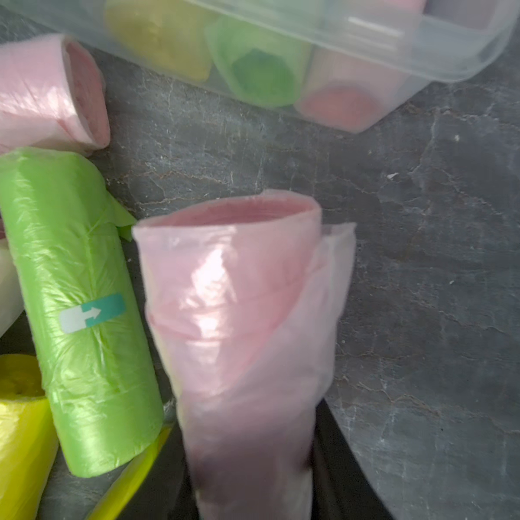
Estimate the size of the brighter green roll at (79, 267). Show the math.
Real size ≈ 14.1 cm
Edge pixels: (51, 151), (127, 461)
Size in the image = √((127 - 51)² + (461 - 151)²) = 319 px
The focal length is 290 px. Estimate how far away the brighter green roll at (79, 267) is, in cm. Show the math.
Distance = focal length · real size / size in the image = 290 · 14.1 / 319 = 12.8 cm
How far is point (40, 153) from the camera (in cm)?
13.3
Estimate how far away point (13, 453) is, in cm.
13.7
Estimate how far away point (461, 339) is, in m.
0.186
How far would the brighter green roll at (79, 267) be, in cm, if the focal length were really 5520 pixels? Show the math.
Distance = focal length · real size / size in the image = 5520 · 14.1 / 319 = 244.0 cm
